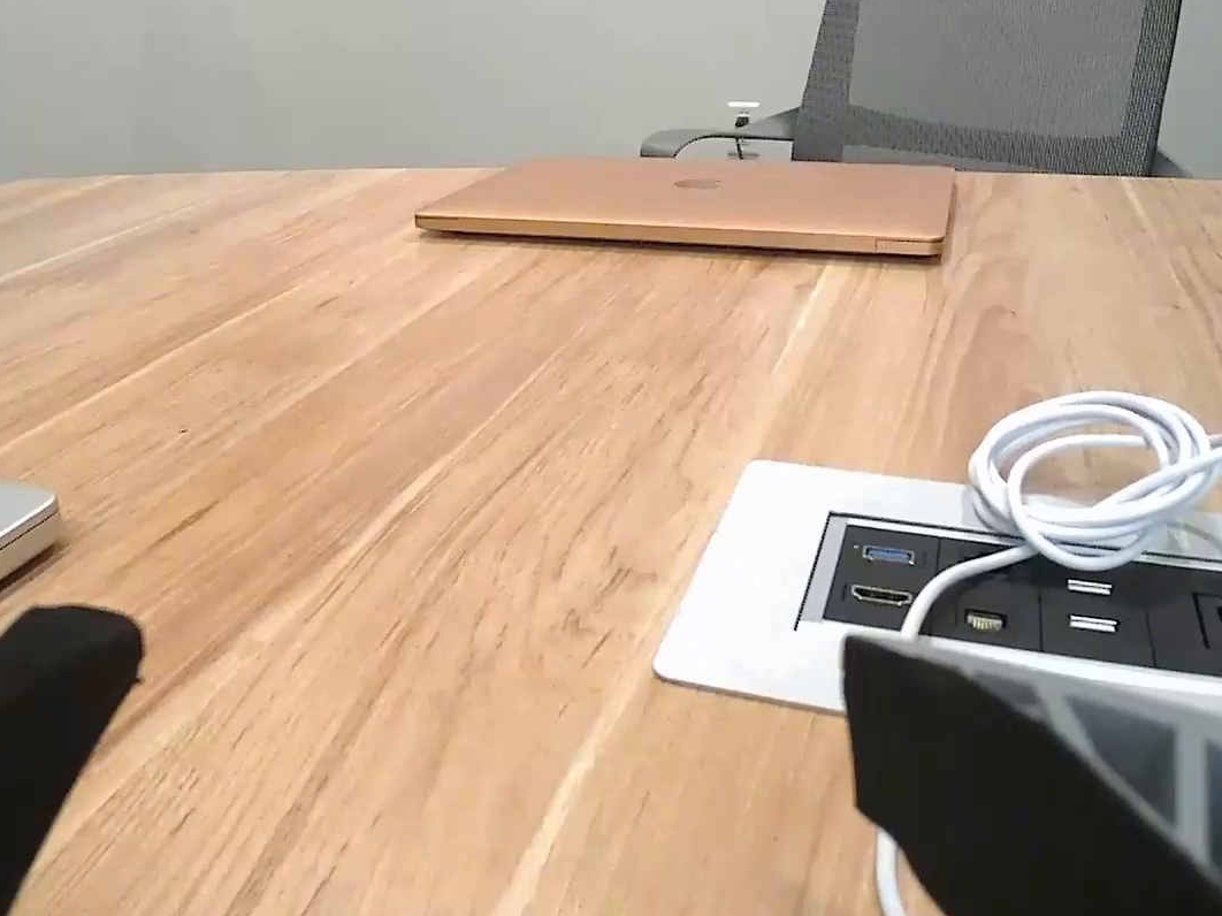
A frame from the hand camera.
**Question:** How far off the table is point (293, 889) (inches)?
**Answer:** 0.0 in

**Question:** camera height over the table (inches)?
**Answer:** 6.6 in

